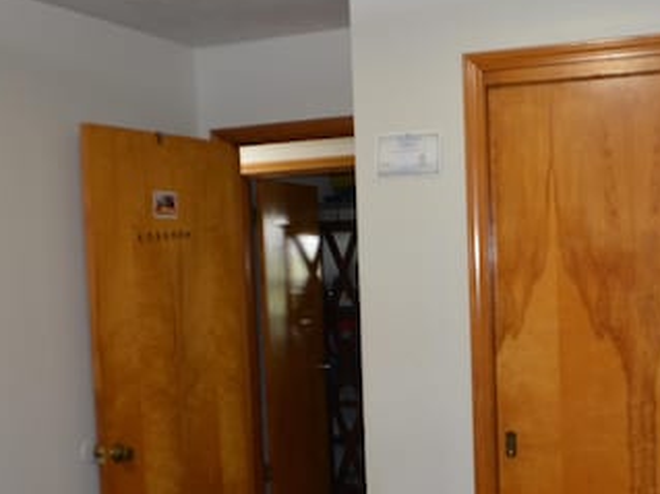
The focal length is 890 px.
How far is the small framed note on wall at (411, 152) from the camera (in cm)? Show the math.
Edge pixels: (376, 154), (439, 154)
Physical size ≈ 20.1 cm
Apparent size = 439 - 376 = 63 px
Distance = focal length × physical size / apparent size = 890 × 20.1 / 63 = 284.0 cm
